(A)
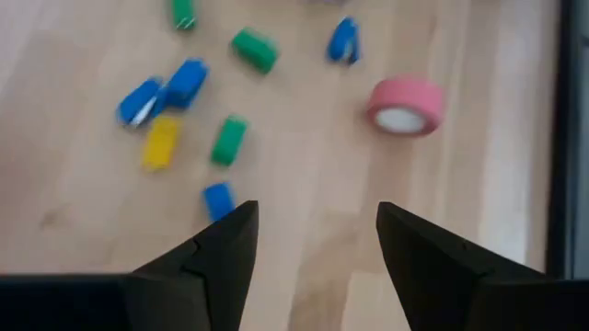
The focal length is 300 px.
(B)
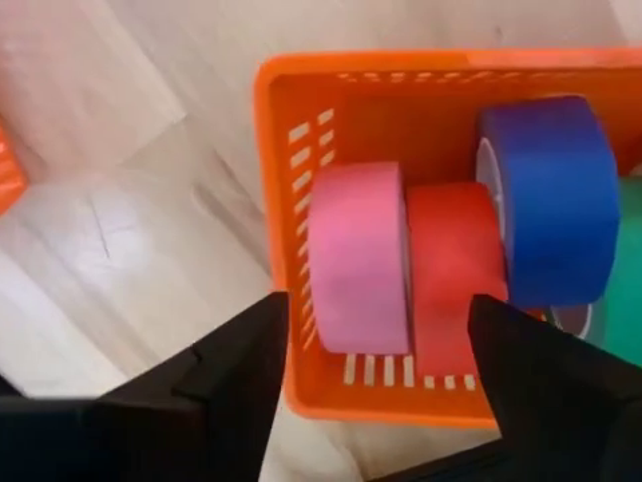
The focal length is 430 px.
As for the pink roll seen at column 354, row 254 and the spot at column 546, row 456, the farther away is the pink roll seen at column 354, row 254.
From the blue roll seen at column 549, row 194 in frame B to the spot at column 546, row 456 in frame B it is 5.5 centimeters.
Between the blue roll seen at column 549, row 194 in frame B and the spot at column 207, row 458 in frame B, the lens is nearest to the spot at column 207, row 458 in frame B.
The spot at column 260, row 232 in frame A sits 24.1 centimeters from the camera.
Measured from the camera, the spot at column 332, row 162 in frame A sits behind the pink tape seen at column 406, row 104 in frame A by 3.7 centimeters.
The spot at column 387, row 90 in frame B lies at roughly 13.6 centimeters from the camera.
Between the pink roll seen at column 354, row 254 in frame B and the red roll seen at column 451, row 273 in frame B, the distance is 2.5 centimeters.
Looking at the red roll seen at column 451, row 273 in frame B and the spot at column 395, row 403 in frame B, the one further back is the spot at column 395, row 403 in frame B.
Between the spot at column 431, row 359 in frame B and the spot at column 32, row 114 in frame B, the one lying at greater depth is the spot at column 32, row 114 in frame B.
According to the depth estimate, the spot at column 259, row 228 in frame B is 17.7 centimeters from the camera.
